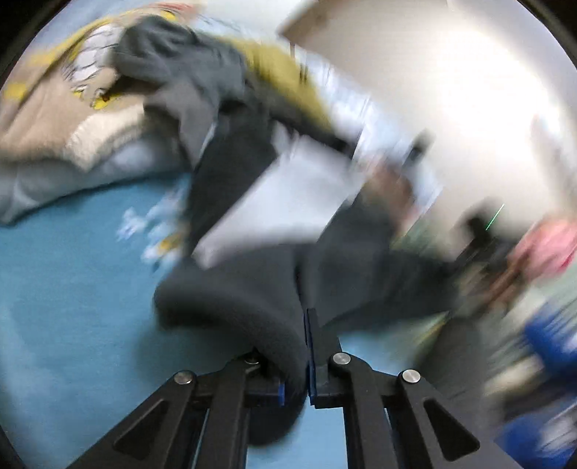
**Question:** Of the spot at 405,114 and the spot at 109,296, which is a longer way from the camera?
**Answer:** The spot at 405,114, I'd say.

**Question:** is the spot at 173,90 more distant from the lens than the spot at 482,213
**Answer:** No

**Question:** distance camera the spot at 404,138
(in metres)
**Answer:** I'd estimate 0.984 m.

